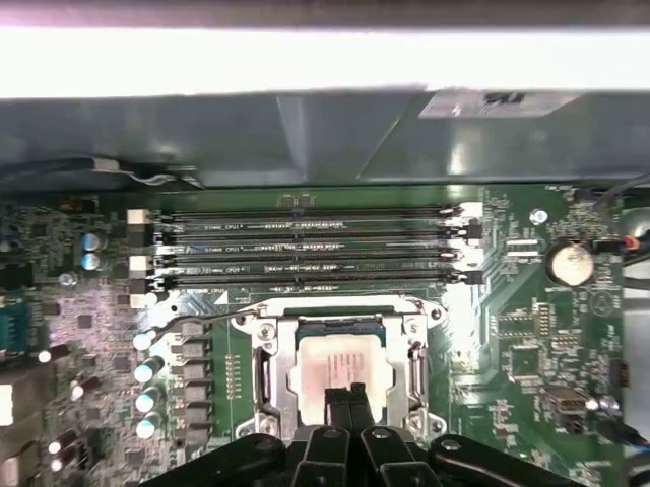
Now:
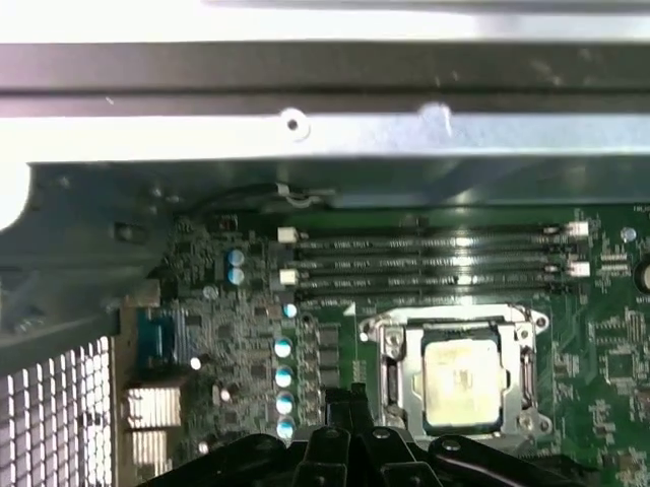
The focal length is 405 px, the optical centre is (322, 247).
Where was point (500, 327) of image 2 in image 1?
[385, 319]
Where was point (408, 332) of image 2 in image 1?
[281, 324]
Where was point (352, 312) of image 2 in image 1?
[224, 302]
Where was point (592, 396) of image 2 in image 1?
[493, 395]
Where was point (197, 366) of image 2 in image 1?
[46, 359]
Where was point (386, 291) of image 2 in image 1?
[261, 279]
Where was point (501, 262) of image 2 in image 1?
[390, 247]
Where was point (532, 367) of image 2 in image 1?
[422, 364]
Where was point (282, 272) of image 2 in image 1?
[133, 258]
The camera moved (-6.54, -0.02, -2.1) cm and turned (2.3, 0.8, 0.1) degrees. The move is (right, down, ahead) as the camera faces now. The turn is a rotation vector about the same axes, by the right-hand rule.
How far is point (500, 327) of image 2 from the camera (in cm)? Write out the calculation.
In image 1: (385, 319)
Lens distortion: small
Corrected for the turn = (385, 319) rotated by (-2.3, -0.8, -0.1) degrees = (380, 336)
Disparity in x = 380 - 500 = -120 px
Pixels from centre = 380 - 322 = 58 px
Depth = (focal length * move right - pixels from centre * move ahead) / disparity = (405 * (-6.54) - 58 * (-2.1)) / (-120) = (-2648.7 - (-121.8)) / (-120) = -2526.9 / (-120) = 21.1 cm
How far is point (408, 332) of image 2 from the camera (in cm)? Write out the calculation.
In image 1: (281, 324)
Lens distortion: small
Corrected for the turn = (281, 324) rotated by (-2.3, -0.8, -0.1) degrees = (275, 341)
Disparity in x = 275 - 408 = -133 px
Pixels from centre = 275 - 322 = -47 px
Depth = (focal length * move right - pixels from centre * move ahead) / disparity = (405 * (-6.54) - (-47) * (-2.1)) / (-133) = (-2648.7 - 98.7) / (-133) = -2747.4 / (-133) = 20.7 cm
